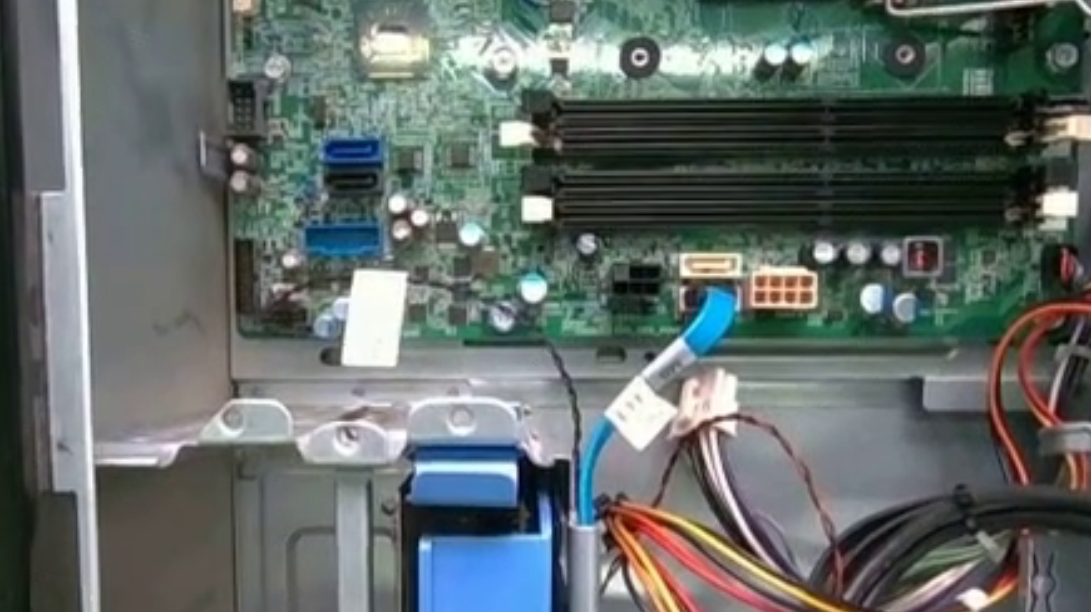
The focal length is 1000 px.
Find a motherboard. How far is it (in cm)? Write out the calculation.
Location: (580, 76)
Edges: (229, 85), (1079, 85)
Size in pixels = 1079 − 229 = 850 px
True size ≈ 24.1 cm
Depth = focal length × true size ÷ size in pixels = 1000 × 24.1 ÷ 850 = 28.4 cm
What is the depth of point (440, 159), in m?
0.288
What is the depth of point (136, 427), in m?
0.232
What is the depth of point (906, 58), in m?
0.279
